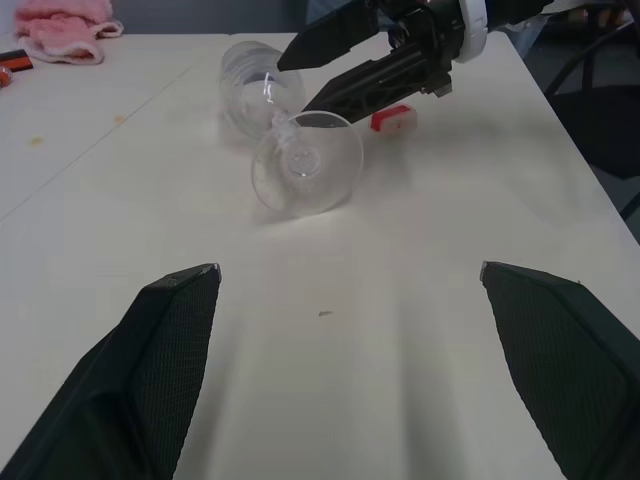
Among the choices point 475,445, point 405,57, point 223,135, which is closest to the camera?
point 475,445

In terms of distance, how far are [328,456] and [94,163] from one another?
284mm

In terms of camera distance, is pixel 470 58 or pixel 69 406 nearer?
pixel 69 406

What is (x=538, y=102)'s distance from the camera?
37.3cm

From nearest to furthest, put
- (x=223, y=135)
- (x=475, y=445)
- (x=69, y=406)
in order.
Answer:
(x=69, y=406), (x=475, y=445), (x=223, y=135)

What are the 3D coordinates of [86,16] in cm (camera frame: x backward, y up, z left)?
(-59.4, 34.4, 35.3)

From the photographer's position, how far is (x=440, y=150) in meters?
0.31

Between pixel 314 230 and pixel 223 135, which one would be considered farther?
pixel 223 135

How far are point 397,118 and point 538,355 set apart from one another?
0.939 ft

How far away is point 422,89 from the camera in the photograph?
0.23 m

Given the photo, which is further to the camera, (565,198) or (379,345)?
(565,198)

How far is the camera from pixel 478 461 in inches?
5.54

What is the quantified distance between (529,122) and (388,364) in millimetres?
278

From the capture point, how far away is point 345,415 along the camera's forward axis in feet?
0.51

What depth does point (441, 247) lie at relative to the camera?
0.23m

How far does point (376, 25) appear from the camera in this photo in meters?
0.26

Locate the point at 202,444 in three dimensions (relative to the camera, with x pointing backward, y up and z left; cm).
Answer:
(-14.6, -7.5, 4.3)

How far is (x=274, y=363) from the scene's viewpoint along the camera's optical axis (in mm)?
172

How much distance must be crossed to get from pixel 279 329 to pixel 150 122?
0.27 meters

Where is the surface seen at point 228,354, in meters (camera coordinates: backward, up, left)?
(-0.175, -0.050, 0.040)

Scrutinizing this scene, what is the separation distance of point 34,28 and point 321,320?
2.118ft

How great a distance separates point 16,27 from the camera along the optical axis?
0.59 meters

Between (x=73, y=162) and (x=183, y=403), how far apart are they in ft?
1.01
